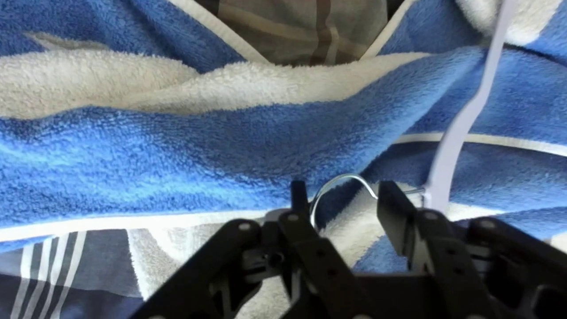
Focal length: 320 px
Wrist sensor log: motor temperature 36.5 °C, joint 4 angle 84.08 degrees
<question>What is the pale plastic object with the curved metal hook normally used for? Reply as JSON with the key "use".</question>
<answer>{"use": "hanging up clothes"}</answer>
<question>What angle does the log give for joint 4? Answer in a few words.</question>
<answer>84.08 degrees</answer>
<question>How far off is the striped towel at (133, 160) from the bedspread at (106, 257)? No need to be exact.</question>
<answer>115 mm</answer>
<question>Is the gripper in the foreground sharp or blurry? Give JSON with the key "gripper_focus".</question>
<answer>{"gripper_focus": "blurry"}</answer>
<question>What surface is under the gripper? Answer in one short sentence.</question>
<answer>There is a rumpled blue and white fabric lying over darker patterned cloth.</answer>
<question>Point (240, 115) — depth? No need to be exact.</question>
<answer>178 mm</answer>
